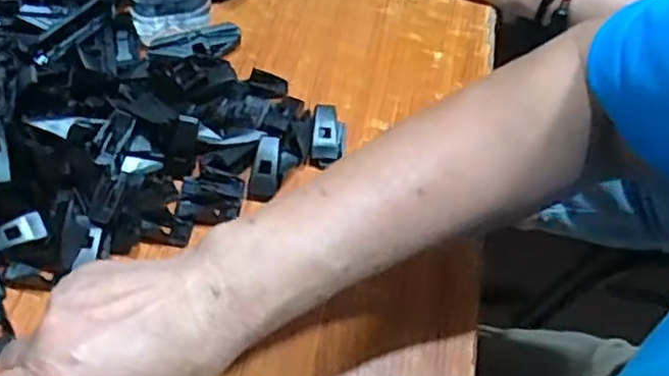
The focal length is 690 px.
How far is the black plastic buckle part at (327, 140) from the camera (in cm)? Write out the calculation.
Opposite edges: (330, 104), (323, 167)
Physical size ≈ 4.4 cm
Apparent size = √((330 − 323)² + (167 − 104)²) = 63 px
Distance = focal length × physical size / apparent size = 690 × 4.4 / 63 = 48.2 cm
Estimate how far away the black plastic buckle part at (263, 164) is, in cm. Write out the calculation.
Opposite edges: (276, 137), (260, 201)
Physical size ≈ 4.3 cm
Apparent size = √((276 − 260)² + (201 − 137)²) = 66 px
Distance = focal length × physical size / apparent size = 690 × 4.3 / 66 = 45.0 cm
